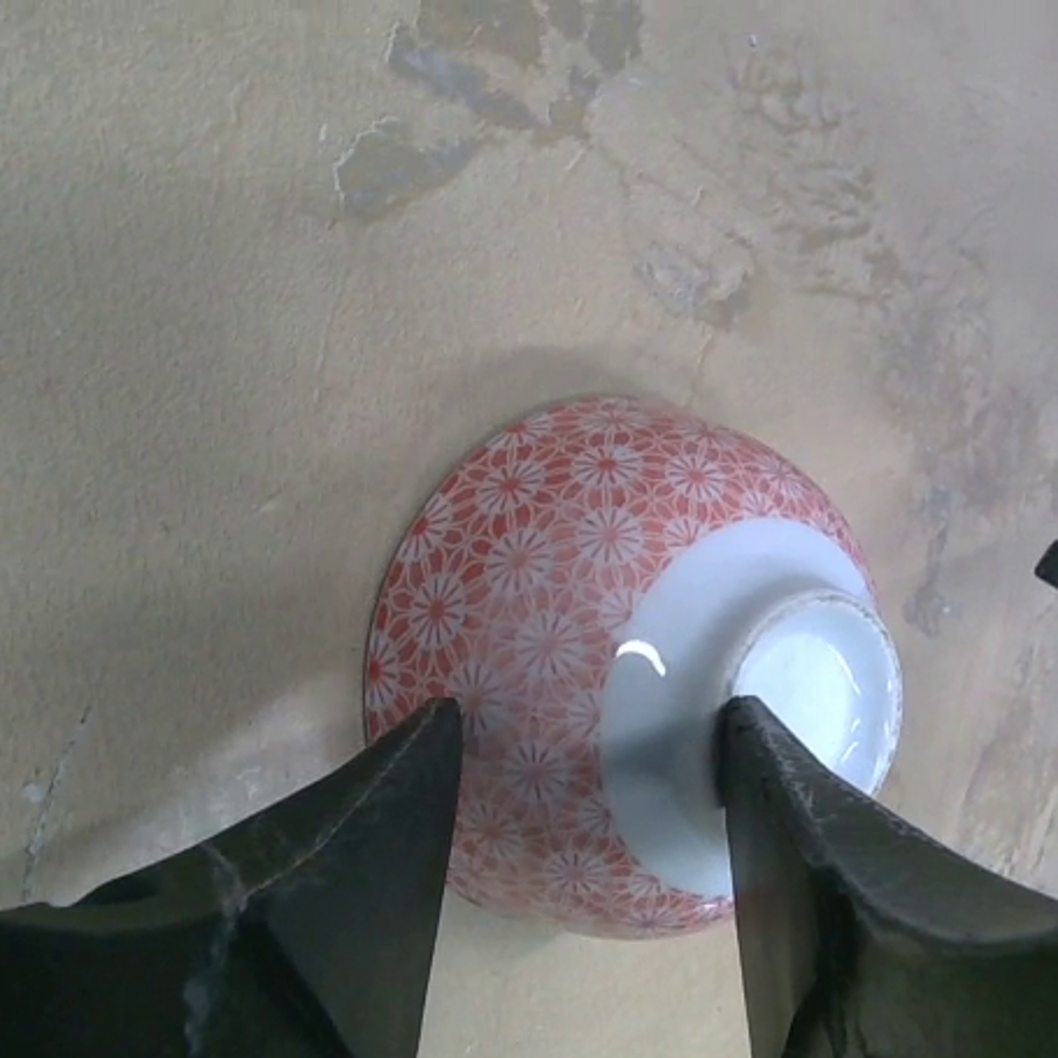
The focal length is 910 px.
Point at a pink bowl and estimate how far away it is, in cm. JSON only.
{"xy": [617, 529], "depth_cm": 15.0}
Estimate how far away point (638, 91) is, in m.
0.204
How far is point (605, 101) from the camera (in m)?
0.198
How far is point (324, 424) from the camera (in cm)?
15.8
